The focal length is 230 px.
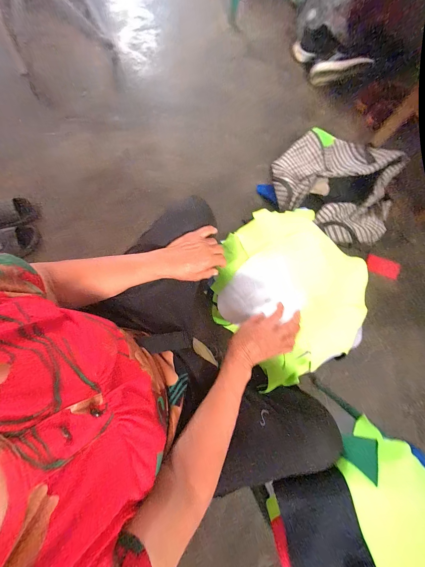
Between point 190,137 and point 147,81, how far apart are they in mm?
317

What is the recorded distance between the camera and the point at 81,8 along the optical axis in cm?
102.0

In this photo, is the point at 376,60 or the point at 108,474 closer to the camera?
the point at 108,474

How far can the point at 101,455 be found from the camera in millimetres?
208

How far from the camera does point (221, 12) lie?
104.0 centimetres

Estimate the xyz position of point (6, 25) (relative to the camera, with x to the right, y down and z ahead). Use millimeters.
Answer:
(-879, -1102, 976)

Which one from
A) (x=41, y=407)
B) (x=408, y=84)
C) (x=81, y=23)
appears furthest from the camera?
(x=81, y=23)

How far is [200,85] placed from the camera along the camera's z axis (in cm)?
103.5

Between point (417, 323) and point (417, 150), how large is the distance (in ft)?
2.080

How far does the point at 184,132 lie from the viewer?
1.009 m

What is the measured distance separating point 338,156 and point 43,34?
135.8cm

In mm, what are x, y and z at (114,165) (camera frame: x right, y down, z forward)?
(-439, -528, 1020)

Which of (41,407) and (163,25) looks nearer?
(41,407)

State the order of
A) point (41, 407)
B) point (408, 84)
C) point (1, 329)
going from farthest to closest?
point (408, 84) → point (1, 329) → point (41, 407)

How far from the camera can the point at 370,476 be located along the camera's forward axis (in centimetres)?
37.8

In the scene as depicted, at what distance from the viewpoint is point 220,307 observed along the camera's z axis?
1.830 feet

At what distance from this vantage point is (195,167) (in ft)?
3.205

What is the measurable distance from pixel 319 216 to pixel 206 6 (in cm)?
111.1

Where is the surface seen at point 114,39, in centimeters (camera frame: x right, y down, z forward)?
(-43.8, -109.1, 102.3)

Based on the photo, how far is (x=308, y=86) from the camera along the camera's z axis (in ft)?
3.302

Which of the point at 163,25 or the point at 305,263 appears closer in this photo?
the point at 305,263

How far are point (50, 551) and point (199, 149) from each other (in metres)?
1.138

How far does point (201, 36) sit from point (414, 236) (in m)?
1.298
